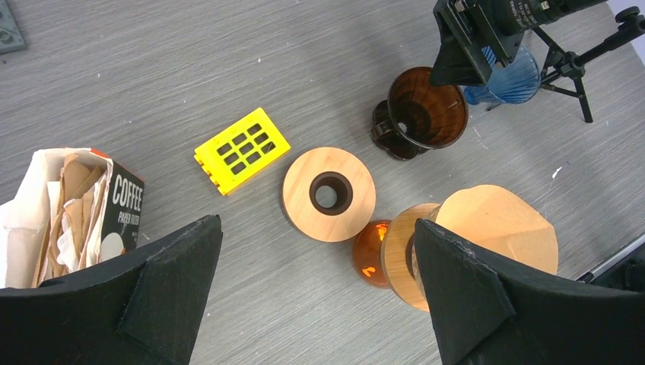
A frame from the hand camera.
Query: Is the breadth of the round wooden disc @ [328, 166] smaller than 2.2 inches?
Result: Nope.
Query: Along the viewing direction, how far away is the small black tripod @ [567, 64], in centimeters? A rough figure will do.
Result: Approximately 47 centimeters.
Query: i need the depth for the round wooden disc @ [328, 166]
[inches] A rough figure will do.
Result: Approximately 16 inches.
